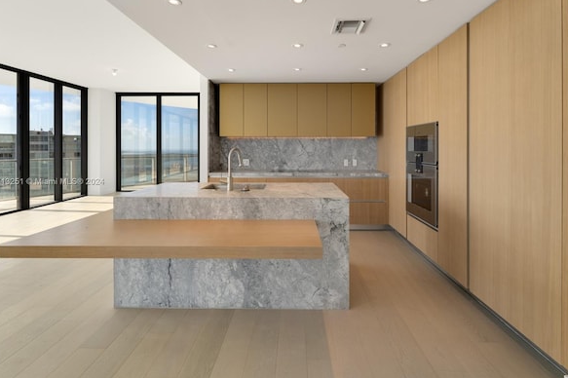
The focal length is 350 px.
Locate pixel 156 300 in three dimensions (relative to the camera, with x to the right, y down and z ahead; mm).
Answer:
(-964, 843, 2706)

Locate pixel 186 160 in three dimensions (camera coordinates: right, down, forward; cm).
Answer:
(-237, -71, 864)

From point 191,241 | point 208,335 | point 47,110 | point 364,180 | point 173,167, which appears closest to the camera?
point 191,241

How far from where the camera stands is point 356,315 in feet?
8.48

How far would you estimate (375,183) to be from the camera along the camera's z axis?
5.36 metres

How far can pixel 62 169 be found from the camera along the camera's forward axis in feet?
25.0

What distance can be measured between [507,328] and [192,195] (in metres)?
2.36

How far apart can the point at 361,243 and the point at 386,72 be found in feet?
7.73

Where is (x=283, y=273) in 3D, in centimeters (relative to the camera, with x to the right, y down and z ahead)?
(-1, 63, 267)

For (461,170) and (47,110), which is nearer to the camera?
(461,170)

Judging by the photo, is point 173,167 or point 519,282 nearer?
point 519,282

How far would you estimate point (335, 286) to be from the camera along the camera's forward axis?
2.67 meters

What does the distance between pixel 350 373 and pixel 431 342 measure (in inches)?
25.6

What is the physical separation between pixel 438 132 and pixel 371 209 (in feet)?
6.98

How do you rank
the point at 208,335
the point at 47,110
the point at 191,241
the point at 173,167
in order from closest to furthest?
the point at 191,241 < the point at 208,335 < the point at 47,110 < the point at 173,167

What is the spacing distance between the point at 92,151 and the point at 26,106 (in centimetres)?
199

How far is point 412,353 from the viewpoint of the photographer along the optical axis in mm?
2082

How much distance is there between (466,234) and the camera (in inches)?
114

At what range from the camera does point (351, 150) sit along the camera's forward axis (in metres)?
5.99

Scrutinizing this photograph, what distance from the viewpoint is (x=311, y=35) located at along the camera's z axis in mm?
3305

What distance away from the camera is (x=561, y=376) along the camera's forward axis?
182cm

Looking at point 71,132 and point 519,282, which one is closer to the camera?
point 519,282

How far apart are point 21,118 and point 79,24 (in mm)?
3169
